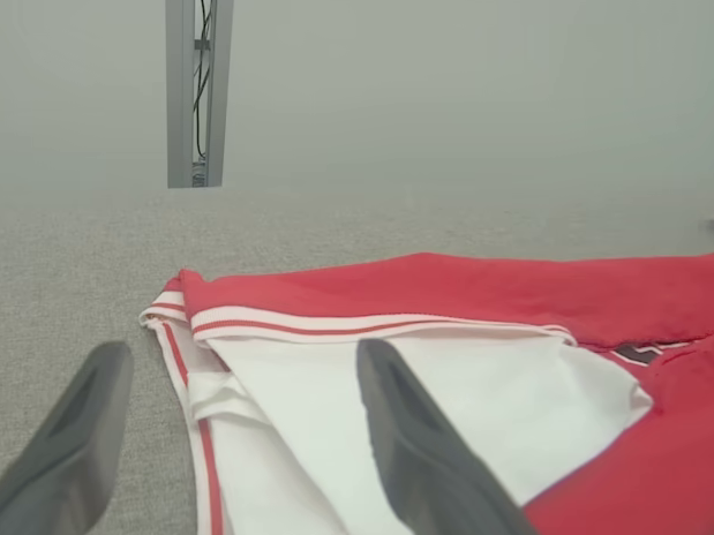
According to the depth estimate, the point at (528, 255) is 37.2 centimeters from the camera.
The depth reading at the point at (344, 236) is 36.2 centimeters.
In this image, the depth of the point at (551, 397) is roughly 23.7 centimeters.
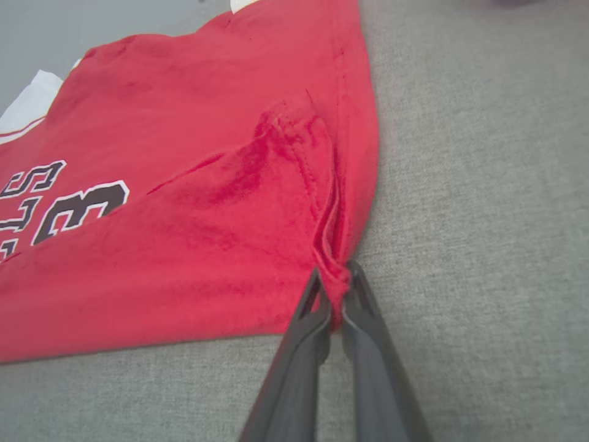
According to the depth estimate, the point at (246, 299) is 11.6 centimeters from the camera.
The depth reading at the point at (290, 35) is 18.1 centimeters.
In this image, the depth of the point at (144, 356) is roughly 13.6 centimeters.
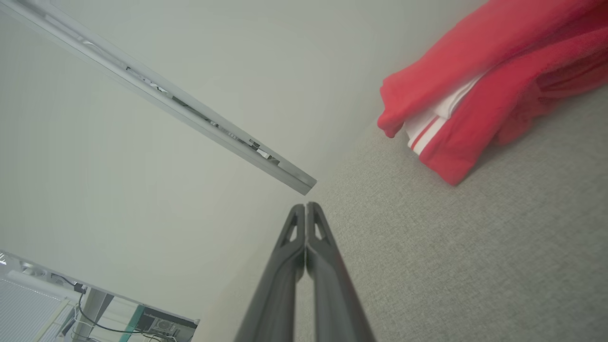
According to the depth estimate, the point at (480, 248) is 15.4 centimeters from the camera.
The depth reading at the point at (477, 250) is 15.4 centimeters.
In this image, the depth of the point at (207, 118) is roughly 58.2 centimeters.
